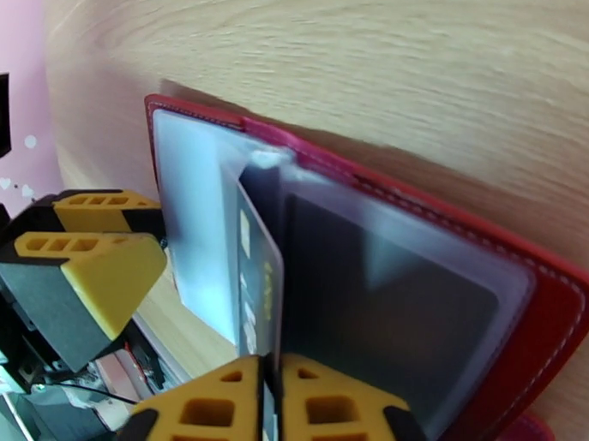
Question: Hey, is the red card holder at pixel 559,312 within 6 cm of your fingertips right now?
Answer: no

